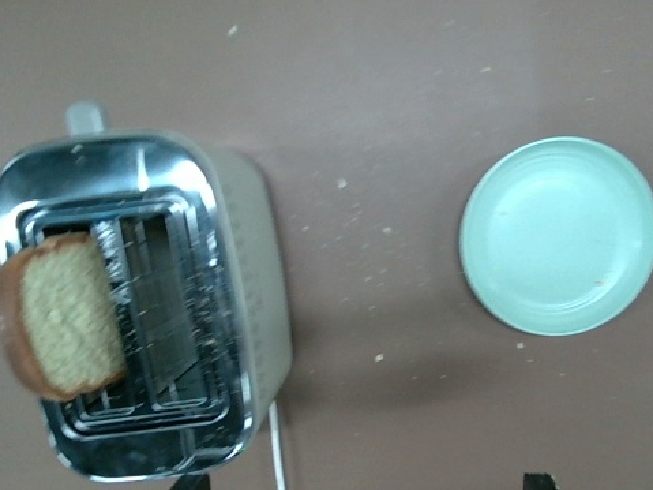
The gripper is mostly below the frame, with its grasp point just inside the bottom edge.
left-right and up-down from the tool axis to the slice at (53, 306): Left: 21.4 centimeters, then up: 3.3 centimeters.
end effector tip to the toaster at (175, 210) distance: 26.2 centimeters.
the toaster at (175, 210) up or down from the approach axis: Up.
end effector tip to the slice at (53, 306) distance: 27.8 centimeters.
